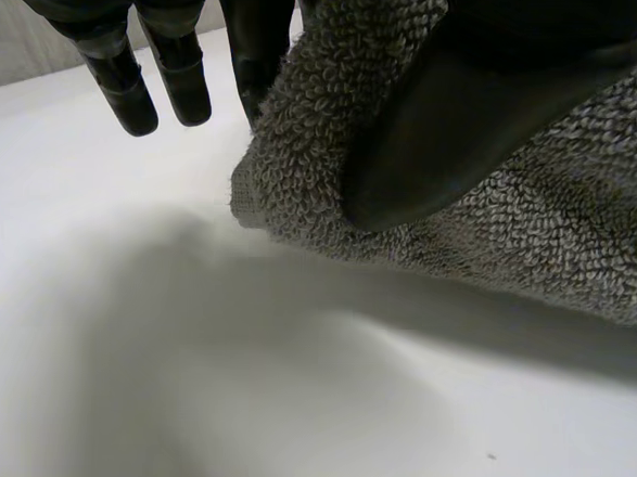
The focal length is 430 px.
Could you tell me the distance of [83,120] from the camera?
393 millimetres

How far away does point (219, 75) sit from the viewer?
482 millimetres

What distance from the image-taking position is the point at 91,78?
49.8 centimetres

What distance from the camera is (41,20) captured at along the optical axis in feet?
1.673

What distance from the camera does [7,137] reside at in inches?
14.62

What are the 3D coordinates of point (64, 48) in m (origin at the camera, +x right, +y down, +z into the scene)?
(-0.321, -0.241, 0.537)

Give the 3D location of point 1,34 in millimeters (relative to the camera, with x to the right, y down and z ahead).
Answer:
(-363, -235, 488)

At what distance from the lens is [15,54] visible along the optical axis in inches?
19.81

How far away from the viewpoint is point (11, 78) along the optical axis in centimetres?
50.7

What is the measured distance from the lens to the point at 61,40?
53.1cm

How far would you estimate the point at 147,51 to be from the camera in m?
0.589
